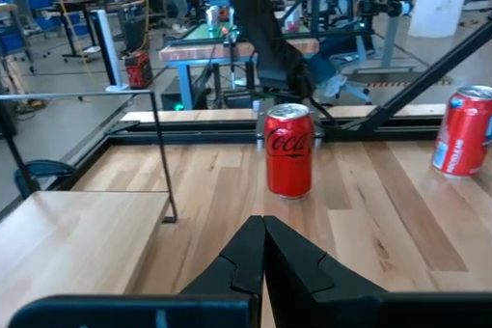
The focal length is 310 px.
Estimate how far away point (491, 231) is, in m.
0.369
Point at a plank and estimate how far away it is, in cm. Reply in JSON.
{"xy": [65, 247], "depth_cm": 33.4}
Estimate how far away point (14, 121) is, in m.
3.263
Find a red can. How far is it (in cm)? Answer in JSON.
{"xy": [477, 104], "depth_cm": 40.8}
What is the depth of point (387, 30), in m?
3.629
